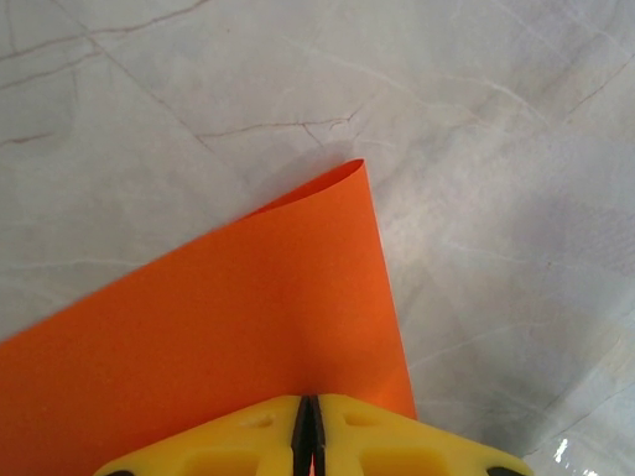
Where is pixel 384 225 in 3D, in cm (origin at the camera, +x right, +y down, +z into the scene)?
(1.3, -0.2, 9.2)

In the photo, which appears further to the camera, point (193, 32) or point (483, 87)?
point (483, 87)

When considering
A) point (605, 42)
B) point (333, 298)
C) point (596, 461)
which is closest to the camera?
point (333, 298)

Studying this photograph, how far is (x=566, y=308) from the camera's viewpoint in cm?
14.9

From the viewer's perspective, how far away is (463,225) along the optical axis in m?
0.107

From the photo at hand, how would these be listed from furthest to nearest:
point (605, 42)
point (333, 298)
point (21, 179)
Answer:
point (605, 42) > point (333, 298) > point (21, 179)

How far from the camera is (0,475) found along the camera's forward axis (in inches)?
2.42

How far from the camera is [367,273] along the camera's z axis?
0.300 ft

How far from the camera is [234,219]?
7.3 cm

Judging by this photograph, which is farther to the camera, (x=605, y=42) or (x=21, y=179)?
(x=605, y=42)

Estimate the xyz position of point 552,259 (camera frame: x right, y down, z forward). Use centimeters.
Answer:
(6.5, 0.6, 13.5)

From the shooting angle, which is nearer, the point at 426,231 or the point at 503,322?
the point at 426,231

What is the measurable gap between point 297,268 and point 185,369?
0.024m

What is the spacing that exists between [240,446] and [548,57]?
102 millimetres

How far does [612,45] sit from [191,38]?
111 mm

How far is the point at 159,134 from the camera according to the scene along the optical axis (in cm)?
6.3

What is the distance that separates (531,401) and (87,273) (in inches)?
5.54

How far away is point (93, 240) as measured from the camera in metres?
0.061

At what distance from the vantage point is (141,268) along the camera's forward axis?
0.216 ft

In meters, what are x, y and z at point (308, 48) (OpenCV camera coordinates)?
(-0.001, -0.028, 0.072)

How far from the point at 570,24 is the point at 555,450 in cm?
14.4

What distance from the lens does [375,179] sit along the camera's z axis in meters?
0.088
